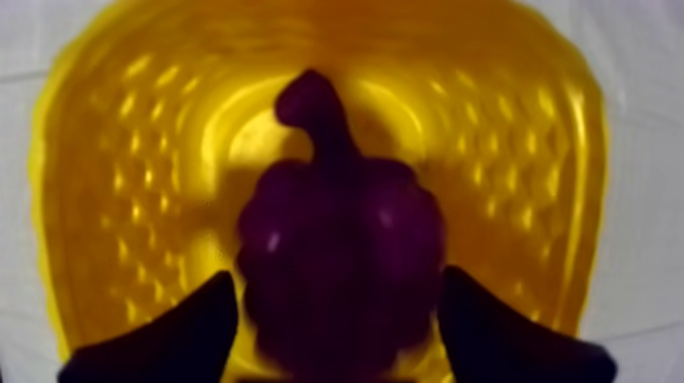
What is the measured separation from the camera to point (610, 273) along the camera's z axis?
0.23 metres

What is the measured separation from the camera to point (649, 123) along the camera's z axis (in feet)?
0.70

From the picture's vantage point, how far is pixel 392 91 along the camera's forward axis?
0.18 m

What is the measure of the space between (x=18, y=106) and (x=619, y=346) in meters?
0.47

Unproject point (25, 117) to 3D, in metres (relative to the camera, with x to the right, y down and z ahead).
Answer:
(-0.209, -0.048, 0.186)

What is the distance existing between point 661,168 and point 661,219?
3.8 cm

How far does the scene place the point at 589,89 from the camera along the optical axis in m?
0.21

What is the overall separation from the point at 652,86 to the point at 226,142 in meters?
0.28

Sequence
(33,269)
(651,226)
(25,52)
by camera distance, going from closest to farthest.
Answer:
(25,52) → (33,269) → (651,226)

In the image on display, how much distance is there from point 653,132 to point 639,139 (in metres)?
0.02

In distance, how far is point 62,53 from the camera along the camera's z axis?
181 mm

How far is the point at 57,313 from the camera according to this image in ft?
0.68

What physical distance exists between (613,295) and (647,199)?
0.242 ft

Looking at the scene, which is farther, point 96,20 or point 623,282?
point 623,282

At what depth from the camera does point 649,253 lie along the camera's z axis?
0.23 m

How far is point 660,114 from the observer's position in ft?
0.70

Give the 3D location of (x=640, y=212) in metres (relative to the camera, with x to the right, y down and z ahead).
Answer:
(0.202, 0.014, 0.225)

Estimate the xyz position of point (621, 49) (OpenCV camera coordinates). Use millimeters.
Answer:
(177, -95, 205)

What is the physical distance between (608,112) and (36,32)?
370mm

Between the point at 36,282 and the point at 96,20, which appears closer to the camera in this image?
the point at 96,20

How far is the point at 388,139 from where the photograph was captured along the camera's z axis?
0.18 m

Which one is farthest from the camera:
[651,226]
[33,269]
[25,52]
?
[651,226]
